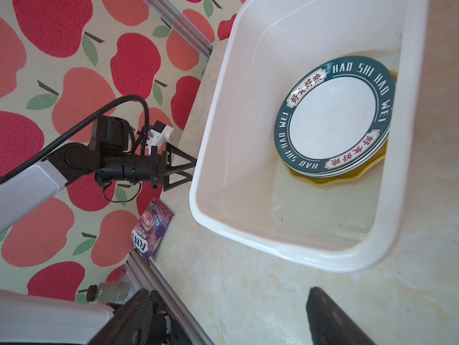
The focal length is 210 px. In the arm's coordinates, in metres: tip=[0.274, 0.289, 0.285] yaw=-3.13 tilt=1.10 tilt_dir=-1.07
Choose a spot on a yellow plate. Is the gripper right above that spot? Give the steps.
Yellow plate: at (344, 179)
Spot straight below the gripper: (365, 289)
Offset right in the image ≈ 0.014 m, ignoring height (the point only appears left of the landing spot because of the viewpoint)
Offset up in the image ≈ 0.132 m
Image right, in the arm's axes = (cos(yaw), sin(yaw)) = (cos(-3.13), sin(-3.13)) = (-1.000, -0.012)
Image up, in the arm's axes = (-sin(yaw), cos(yaw)) = (0.012, -1.000)
Move = offset right × image right + offset up × image up = 0.014 × (-1.000, -0.012) + 0.132 × (0.012, -1.000) = (-0.012, -0.132) m
Goal = tip + move = (0.274, 0.289) + (-0.012, -0.132) = (0.262, 0.157) m
Distance to move = √((-0.012)² + (-0.132)²) = 0.133 m
Lined up (within 0.02 m)? 0.133 ≥ 0.02, so no
